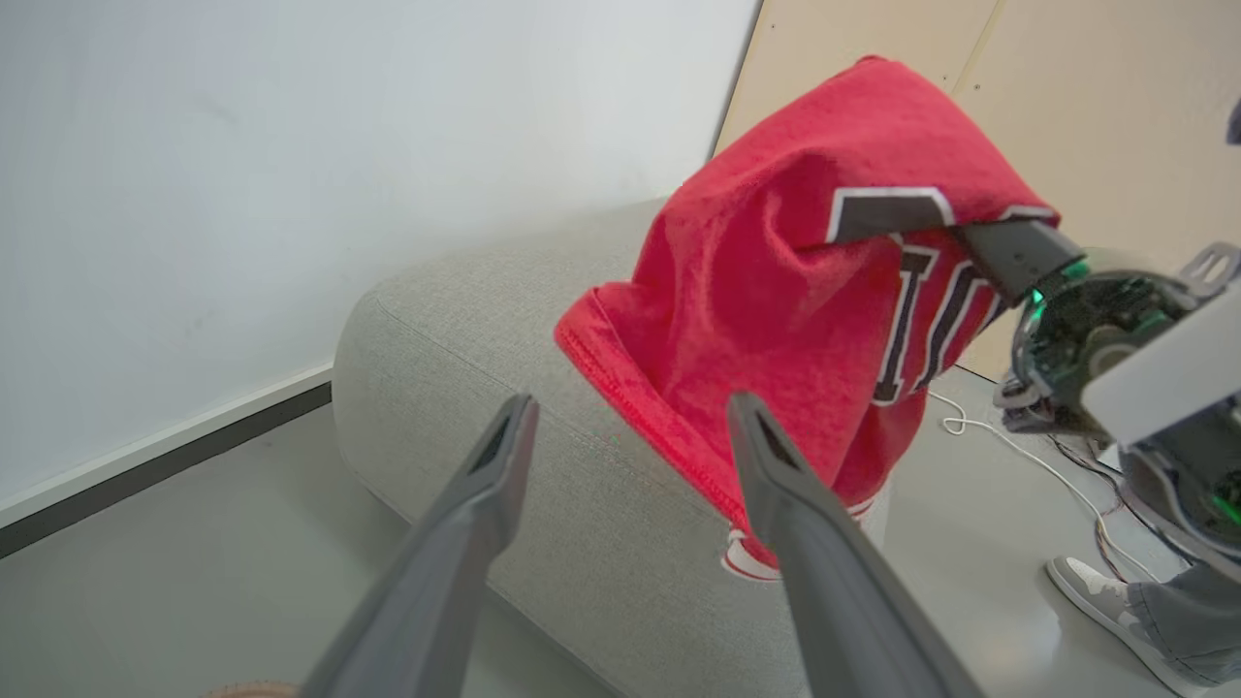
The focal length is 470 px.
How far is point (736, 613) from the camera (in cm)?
34.2
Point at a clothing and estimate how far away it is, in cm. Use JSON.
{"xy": [808, 299], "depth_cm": 16.2}
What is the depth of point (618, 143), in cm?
109.6
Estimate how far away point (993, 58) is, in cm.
103.7
